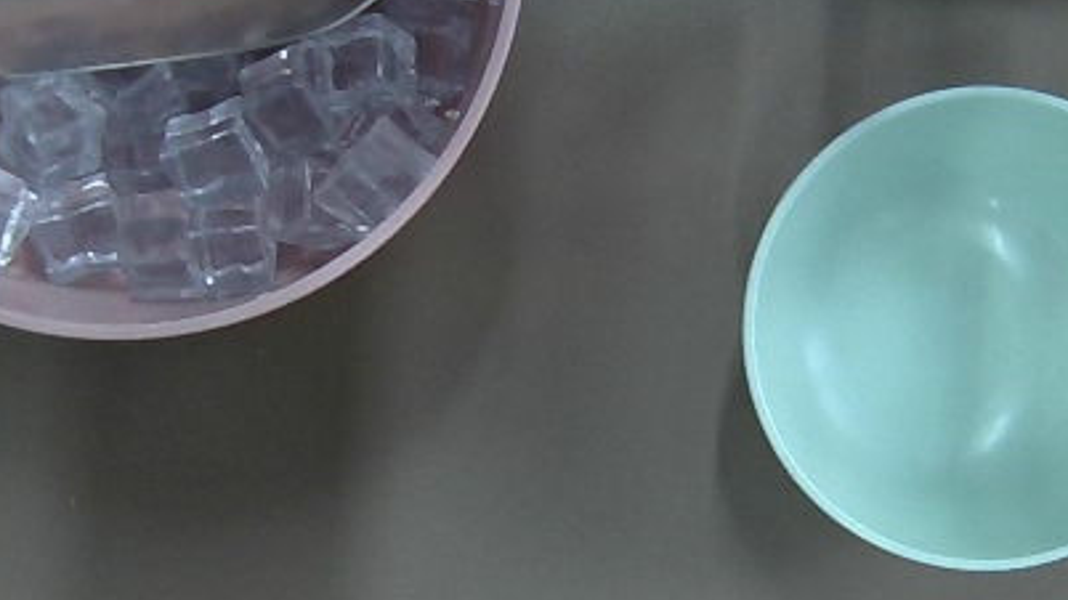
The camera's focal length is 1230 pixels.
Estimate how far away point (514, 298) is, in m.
0.40
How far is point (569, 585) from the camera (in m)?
0.40
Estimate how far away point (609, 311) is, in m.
0.40
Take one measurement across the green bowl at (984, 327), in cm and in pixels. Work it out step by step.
Real size: about 13.6 cm
Edge pixels: (984, 88), (984, 569)
Apparent size = 569 - 88 = 481 px
